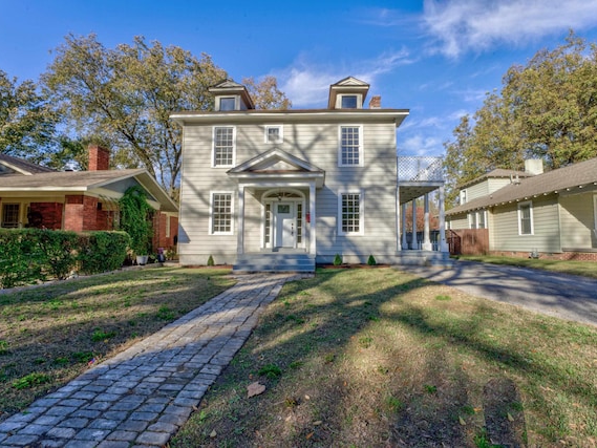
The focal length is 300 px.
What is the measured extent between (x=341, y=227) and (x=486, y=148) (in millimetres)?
20248

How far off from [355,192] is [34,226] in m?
14.0

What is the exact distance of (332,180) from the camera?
1237 cm

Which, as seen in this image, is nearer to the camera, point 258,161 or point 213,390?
point 213,390

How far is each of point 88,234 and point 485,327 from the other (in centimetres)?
1077

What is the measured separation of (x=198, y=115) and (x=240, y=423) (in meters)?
12.3

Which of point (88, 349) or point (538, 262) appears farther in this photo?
point (538, 262)

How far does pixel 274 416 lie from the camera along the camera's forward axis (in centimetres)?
220

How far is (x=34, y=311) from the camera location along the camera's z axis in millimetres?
5060

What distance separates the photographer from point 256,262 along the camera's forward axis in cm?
1080

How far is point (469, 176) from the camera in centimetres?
2692

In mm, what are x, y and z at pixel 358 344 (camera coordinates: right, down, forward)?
(690, 1381, 3452)

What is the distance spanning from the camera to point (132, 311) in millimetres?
5137

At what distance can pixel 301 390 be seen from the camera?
2.53 m

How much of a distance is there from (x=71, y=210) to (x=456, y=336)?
1341 centimetres

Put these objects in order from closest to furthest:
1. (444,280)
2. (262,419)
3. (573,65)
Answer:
(262,419), (444,280), (573,65)

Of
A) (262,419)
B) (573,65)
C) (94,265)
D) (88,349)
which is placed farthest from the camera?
(573,65)

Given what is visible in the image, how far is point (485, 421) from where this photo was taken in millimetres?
2084

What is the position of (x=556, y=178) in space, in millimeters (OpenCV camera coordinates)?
(12670, -2218, 14440)

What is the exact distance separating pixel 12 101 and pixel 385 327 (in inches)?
1299

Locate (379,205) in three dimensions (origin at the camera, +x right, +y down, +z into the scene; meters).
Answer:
(3.27, -0.77, 12.12)

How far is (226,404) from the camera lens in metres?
2.36
